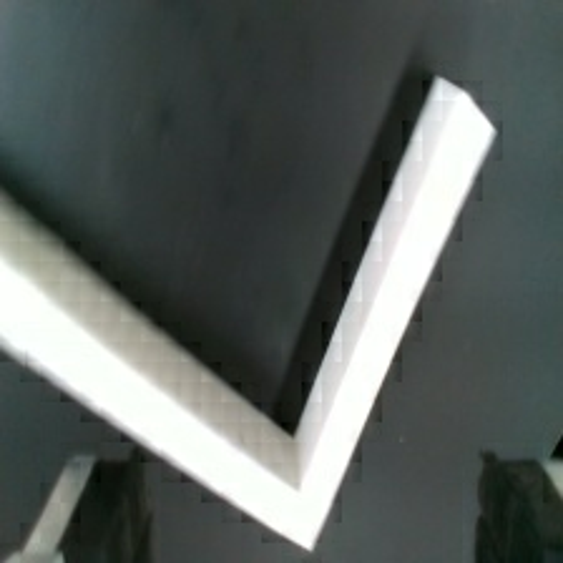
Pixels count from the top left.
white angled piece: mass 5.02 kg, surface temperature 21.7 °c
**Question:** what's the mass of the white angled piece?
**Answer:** the white angled piece has a mass of 5.02 kg.

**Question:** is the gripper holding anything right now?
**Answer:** no, there doesn't seem to be anything held between its fingers.

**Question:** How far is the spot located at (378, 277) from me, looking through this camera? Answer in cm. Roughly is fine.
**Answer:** approx. 22 cm

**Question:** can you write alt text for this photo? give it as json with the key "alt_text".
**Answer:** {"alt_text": "a white v-shaped piece on a dark grey surface, with parts of a gripper at the bottom corners"}

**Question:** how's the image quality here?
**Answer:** it's soft and low-res, with blocky compression marks and some blown-out highlights.

